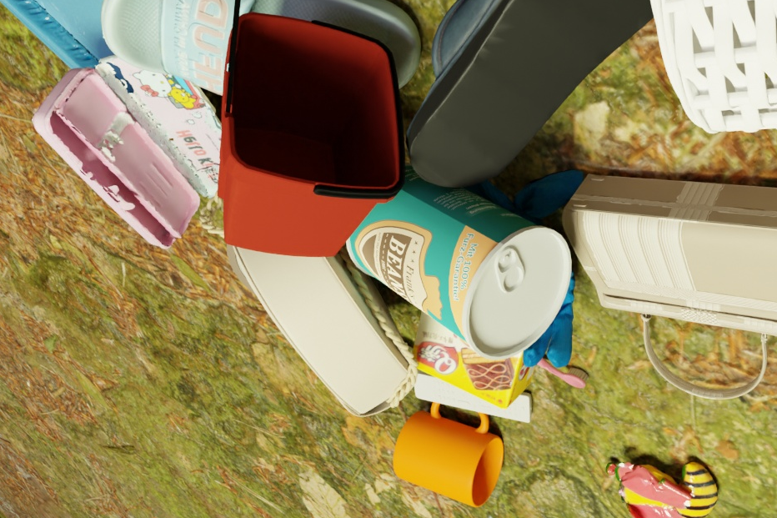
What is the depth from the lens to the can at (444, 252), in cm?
57.1
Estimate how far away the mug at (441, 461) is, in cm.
83.0
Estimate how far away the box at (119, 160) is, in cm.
72.0
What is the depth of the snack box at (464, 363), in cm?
70.7
